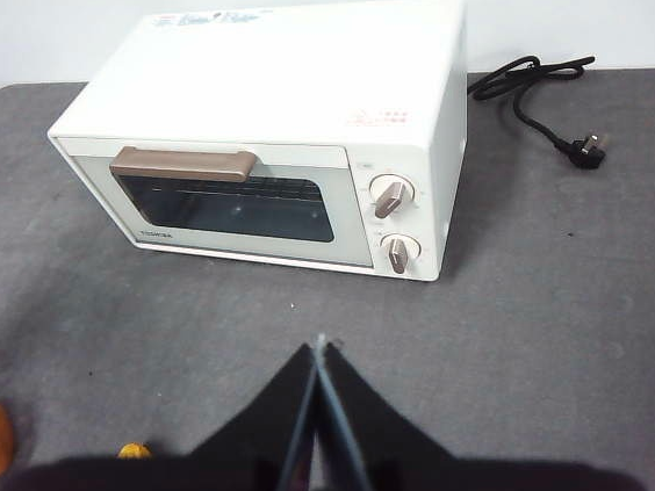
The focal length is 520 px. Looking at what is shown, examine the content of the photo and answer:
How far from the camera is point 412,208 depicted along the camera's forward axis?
433 mm

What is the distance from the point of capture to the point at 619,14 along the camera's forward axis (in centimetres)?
63.1

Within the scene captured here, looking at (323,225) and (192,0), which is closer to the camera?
(323,225)

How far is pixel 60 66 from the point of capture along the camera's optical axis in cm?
93.1

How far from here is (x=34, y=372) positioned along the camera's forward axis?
56.9 cm

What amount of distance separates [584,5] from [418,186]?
0.401 metres

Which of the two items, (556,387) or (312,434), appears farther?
(556,387)

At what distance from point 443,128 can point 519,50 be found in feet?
1.138

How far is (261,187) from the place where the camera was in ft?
1.762

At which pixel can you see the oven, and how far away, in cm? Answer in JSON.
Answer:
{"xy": [275, 129], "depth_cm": 42.1}

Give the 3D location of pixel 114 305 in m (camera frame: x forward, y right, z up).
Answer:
(0.607, -0.248, -0.071)

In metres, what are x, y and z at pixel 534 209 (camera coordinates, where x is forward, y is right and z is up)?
(0.575, 0.225, 0.039)

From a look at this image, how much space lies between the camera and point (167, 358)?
1.795 feet

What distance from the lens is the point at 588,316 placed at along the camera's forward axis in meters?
0.486

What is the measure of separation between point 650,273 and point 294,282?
35.1 cm

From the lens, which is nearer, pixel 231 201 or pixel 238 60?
pixel 238 60

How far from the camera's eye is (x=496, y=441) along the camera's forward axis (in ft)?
1.422

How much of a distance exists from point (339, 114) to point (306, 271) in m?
0.218
